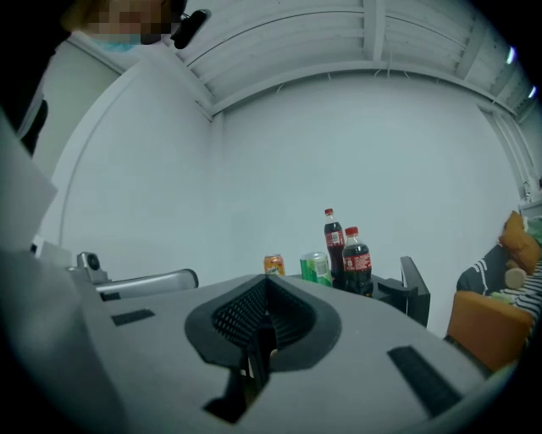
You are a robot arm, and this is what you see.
Query: From this vantage point, how far off is the cola bottles @ (356, 259), in centimetres? Number only.
Result: 22.3
Query: hey which is further back, the green can @ (315, 268) or the orange can @ (273, 264)
Result: orange can
Query: Depth reading at pixel (161, 269), in centimetres? Number only.
Result: 55.6
Query: For the log: distance between the green can @ (315, 268) and the orange can @ (273, 264), in centimetres? Number only.
Result: 15.2
